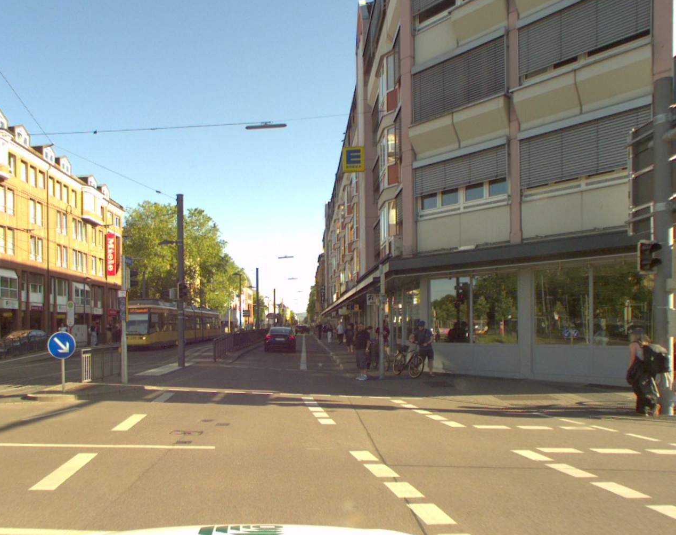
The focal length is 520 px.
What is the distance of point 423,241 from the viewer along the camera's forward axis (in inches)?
699

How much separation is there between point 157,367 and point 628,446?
1473cm

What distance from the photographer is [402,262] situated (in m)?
17.5

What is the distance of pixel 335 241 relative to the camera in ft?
190

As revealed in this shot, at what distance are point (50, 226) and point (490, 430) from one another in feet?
155

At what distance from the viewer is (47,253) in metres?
43.9

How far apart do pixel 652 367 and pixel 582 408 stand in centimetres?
145

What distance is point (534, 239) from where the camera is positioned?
615 inches

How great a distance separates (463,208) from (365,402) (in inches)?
325

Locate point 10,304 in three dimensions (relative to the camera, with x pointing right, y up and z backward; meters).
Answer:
(-25.66, -2.66, -36.27)

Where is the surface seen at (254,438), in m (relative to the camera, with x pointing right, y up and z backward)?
(-1.19, -2.37, -6.97)

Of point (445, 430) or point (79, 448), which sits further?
point (445, 430)

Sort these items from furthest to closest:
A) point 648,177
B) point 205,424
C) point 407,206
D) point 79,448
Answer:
point 407,206 > point 648,177 > point 205,424 > point 79,448

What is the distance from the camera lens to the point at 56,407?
8.94m

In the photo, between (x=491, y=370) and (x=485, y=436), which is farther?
(x=491, y=370)

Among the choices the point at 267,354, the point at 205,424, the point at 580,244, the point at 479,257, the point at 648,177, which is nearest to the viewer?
the point at 205,424

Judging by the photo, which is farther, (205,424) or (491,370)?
(491,370)

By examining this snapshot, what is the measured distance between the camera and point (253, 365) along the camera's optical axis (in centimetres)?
1986

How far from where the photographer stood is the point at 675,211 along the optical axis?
11.5 meters

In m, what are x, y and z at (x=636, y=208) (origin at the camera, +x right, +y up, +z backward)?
(6.08, 1.13, -12.67)

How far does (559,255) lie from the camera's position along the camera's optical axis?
1489 cm

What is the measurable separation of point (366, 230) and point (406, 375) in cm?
1308

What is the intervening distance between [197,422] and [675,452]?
6433mm
